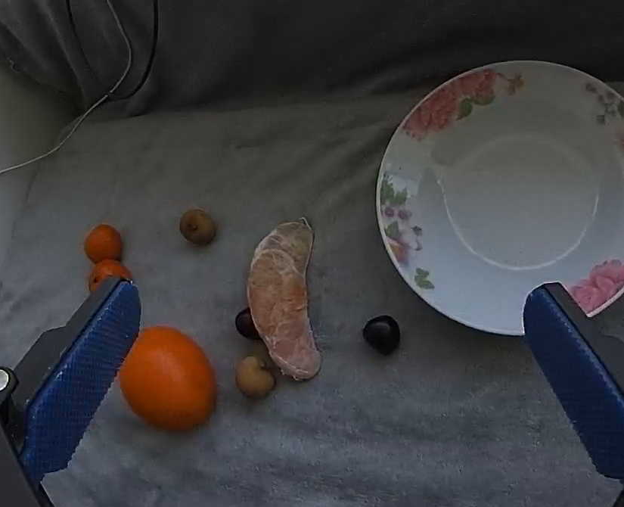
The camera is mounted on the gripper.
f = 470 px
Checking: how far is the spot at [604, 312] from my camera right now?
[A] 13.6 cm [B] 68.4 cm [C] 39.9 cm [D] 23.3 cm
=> [D]
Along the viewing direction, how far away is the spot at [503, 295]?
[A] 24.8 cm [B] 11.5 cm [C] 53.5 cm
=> [A]
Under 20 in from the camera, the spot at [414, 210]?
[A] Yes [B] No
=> [A]
